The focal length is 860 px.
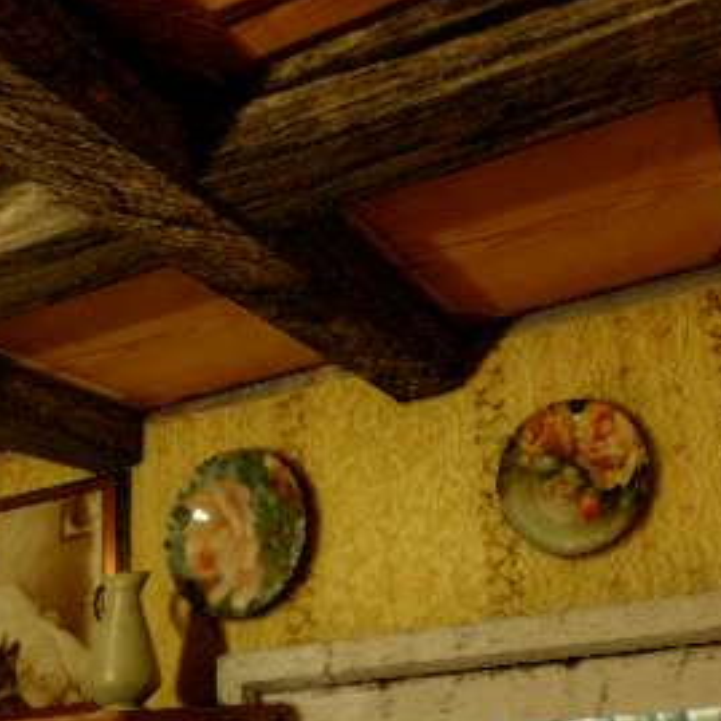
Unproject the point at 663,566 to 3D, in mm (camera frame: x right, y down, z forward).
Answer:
(541, 366, 1431)

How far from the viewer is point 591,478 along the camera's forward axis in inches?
61.0

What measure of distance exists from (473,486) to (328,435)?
37 cm

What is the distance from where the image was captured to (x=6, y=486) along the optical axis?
2.39 metres

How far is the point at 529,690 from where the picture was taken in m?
1.45

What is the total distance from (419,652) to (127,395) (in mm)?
951

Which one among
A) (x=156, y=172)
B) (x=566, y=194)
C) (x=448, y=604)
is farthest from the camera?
(x=448, y=604)

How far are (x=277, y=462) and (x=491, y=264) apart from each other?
655mm

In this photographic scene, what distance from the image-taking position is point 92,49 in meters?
1.07

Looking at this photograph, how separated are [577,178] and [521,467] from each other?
554mm

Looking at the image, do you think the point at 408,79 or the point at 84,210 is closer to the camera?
the point at 408,79

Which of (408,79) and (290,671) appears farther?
(290,671)

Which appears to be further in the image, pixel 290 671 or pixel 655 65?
pixel 290 671

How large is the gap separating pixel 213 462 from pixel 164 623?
1.26ft

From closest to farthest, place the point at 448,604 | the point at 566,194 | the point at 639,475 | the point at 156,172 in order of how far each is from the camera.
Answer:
the point at 156,172 < the point at 566,194 < the point at 639,475 < the point at 448,604

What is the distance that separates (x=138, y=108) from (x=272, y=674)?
3.54 ft

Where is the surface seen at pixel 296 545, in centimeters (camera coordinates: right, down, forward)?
(-13, 39, 182)

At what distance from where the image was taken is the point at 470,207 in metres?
1.42

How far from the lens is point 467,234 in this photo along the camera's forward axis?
1486 mm

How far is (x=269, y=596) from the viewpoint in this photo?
1.80 metres

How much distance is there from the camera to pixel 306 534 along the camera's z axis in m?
1.86

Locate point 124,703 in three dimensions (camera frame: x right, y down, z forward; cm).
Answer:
(-44, 65, 163)

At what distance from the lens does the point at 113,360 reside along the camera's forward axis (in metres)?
1.94
